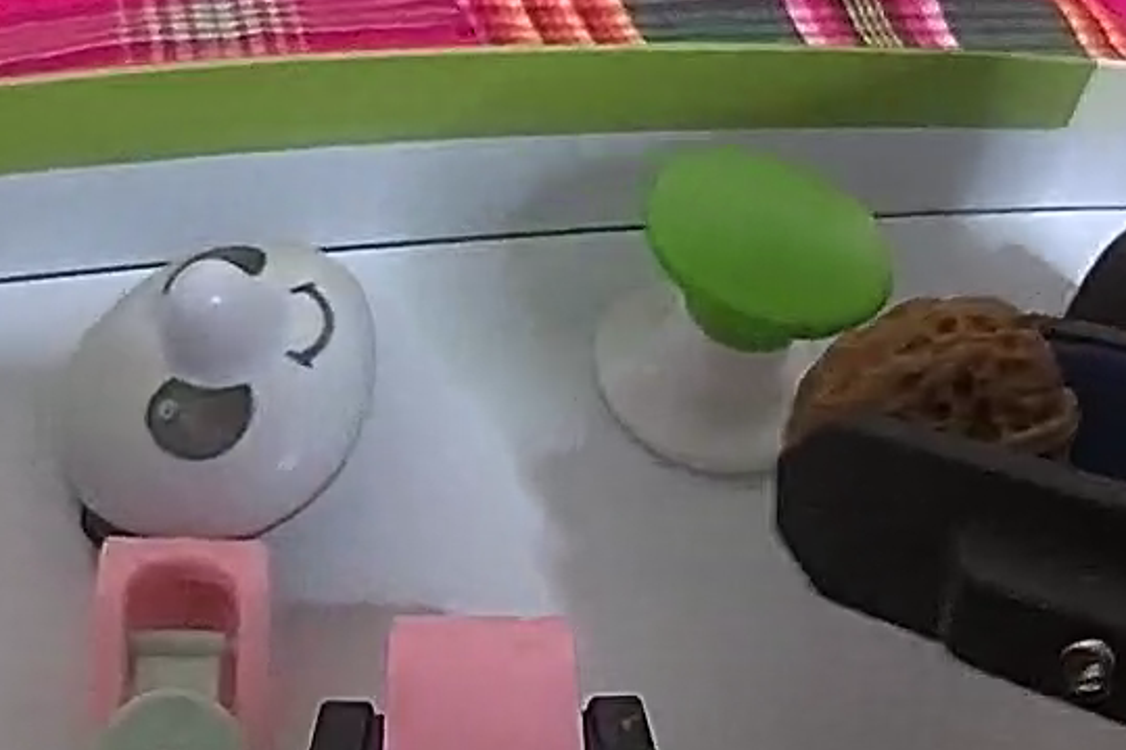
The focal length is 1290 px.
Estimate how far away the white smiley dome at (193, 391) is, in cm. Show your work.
Real size ≈ 3.8 cm
Endpoints: (55, 391), (372, 391)
Size in pixels = 372 - 55 = 317 px
Distance from the camera = focal length · real size / size in pixels = 1290 · 3.8 / 317 = 15.5 cm
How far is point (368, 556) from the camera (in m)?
0.155
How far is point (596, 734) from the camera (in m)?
0.109
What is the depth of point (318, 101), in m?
0.164
